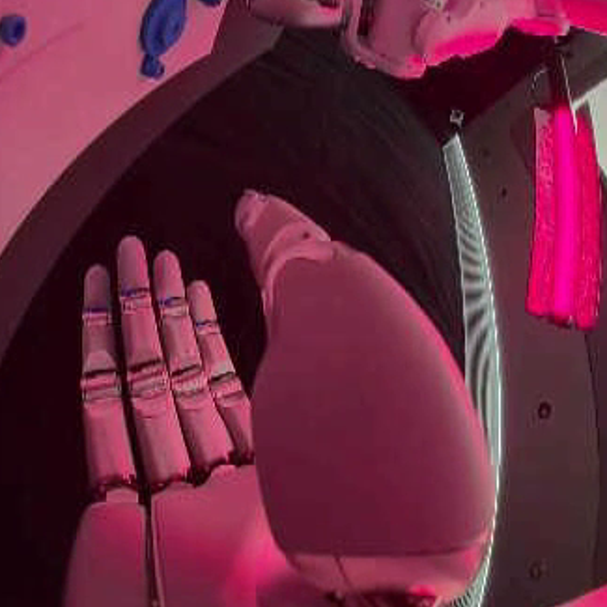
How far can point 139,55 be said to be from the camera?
173 mm

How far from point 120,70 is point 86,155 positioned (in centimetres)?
8.9

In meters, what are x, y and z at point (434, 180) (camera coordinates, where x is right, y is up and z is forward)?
(0.980, 0.733, 1.676)

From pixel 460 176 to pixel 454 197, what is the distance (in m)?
0.21

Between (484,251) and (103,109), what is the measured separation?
6.199 ft

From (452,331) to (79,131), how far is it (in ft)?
4.90

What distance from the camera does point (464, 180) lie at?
1.81 meters

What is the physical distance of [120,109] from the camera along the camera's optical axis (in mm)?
200

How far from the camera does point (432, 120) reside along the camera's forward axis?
84.16 inches

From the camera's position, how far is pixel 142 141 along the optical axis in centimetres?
30.4

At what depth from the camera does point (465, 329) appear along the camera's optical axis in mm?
1324

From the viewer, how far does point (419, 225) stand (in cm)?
129.6

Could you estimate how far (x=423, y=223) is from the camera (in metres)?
1.33

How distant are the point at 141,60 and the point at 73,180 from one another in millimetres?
127

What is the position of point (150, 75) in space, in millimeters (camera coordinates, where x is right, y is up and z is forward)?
(-158, 199, 197)

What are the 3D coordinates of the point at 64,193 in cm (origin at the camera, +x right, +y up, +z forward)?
(-25.3, 10.0, 18.5)

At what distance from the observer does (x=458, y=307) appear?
1.34 meters
